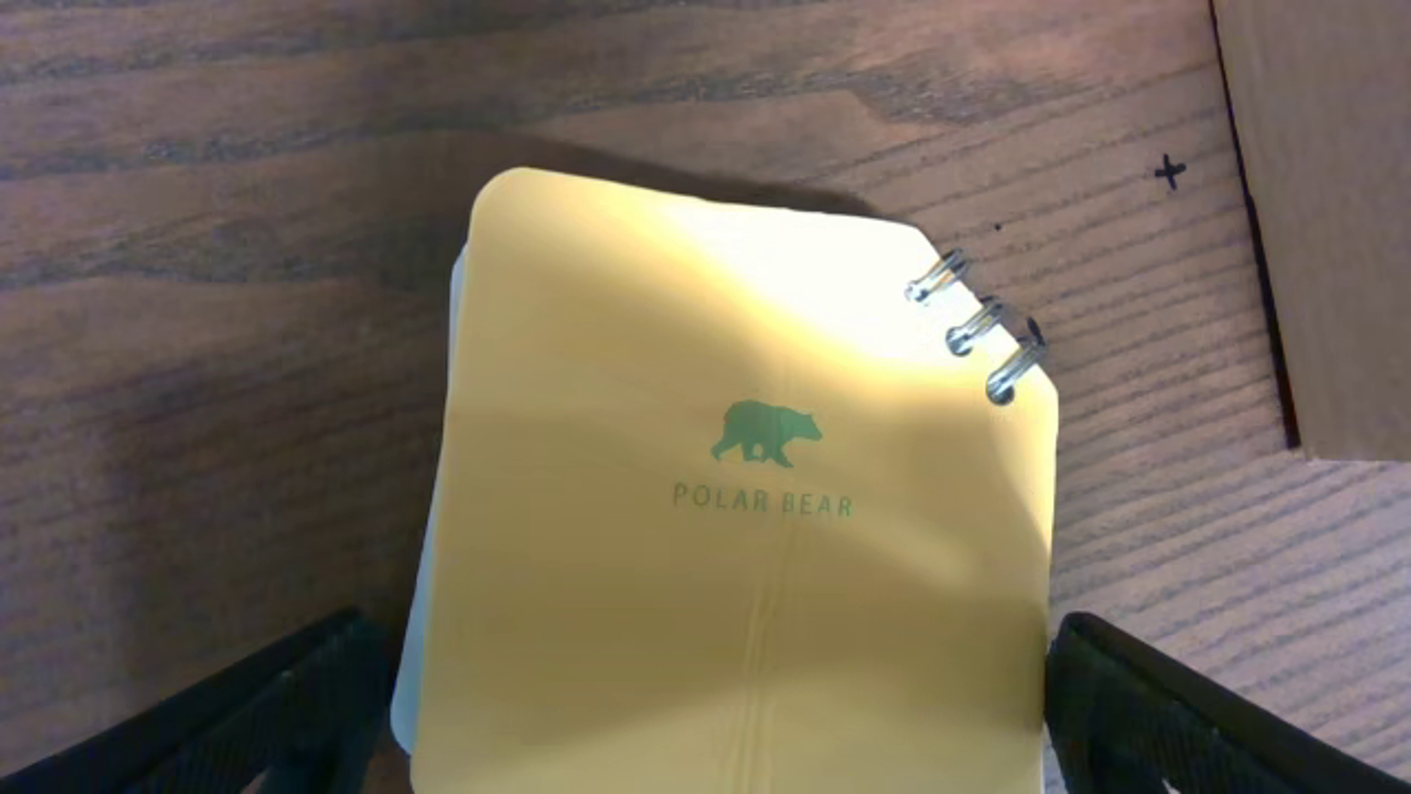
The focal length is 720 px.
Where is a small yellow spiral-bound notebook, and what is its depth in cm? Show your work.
Pixel: (746, 499)
Endpoints: (439, 480), (1049, 508)
Span in pixels = √((1049 − 439)² + (508 − 480)²) = 611 px
True span ≈ 8.0 cm
Distance from the camera = focal length × true span ÷ span in pixels = 720 × 8.0 ÷ 611 = 9.4 cm
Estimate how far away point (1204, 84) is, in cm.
12.4
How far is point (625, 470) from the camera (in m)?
0.09
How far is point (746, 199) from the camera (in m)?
0.11
